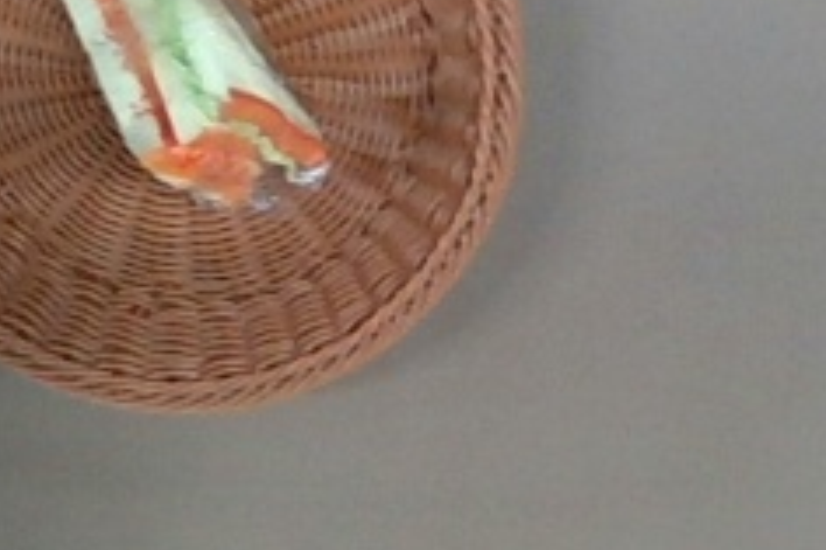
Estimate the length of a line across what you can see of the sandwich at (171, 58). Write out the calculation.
Actual span ≈ 5.9 cm
Edges: (108, 104), (233, 14)
Span in the image = √((233 - 108)² + (104 - 14)²) = 154 px
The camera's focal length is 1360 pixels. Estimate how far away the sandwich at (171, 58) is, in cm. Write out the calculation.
Depth = focal length × actual span / span in the image = 1360 × 5.9 / 154 = 52.1 cm
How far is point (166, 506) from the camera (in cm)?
65.9
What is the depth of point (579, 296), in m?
0.635
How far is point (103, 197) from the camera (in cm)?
61.0
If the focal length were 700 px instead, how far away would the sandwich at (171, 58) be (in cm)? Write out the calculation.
Depth = focal length × actual span / span in the image = 700 × 5.9 / 154 = 26.8 cm
